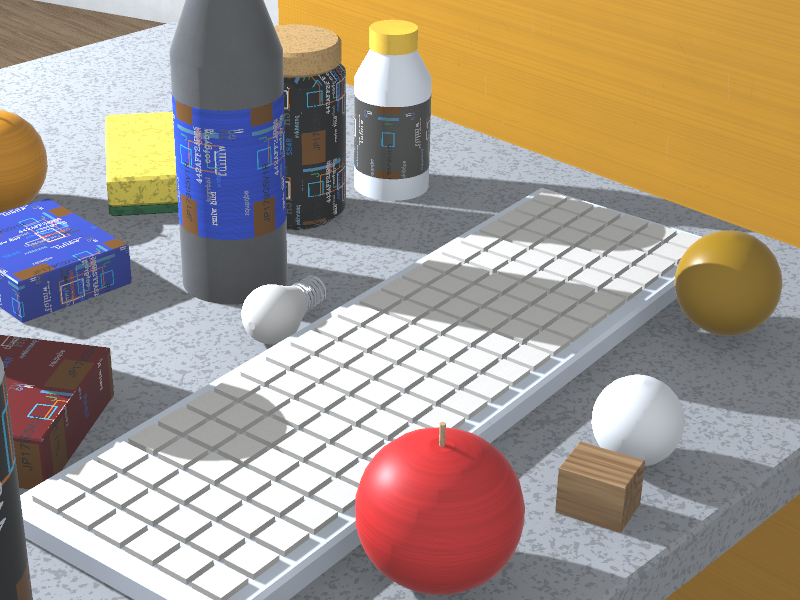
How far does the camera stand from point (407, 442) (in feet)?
2.025

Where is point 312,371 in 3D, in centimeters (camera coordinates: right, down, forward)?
(-4.3, 3.5, 75.3)

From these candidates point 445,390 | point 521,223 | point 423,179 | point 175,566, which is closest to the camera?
point 175,566

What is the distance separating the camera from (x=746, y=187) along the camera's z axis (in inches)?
43.00

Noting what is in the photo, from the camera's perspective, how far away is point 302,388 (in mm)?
739

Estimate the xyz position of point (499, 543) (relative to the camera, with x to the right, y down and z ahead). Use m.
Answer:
(0.039, 0.097, 0.603)

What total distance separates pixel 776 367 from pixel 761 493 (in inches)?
4.18

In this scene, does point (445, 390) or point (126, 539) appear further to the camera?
point (445, 390)

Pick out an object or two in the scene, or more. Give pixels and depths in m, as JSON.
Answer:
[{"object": "bulb", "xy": [280, 308], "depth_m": 0.792}, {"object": "keyboard", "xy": [345, 392], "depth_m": 0.739}]

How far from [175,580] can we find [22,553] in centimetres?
6.4

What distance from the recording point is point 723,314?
798 millimetres

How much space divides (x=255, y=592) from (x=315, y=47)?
38.5 cm

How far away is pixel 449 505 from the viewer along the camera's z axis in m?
0.594

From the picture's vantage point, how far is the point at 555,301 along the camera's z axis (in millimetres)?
822

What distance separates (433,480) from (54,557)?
0.172 metres

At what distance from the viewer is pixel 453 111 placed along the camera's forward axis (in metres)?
1.273

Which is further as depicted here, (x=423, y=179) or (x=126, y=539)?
(x=423, y=179)

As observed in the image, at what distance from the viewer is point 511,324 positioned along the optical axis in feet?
2.621
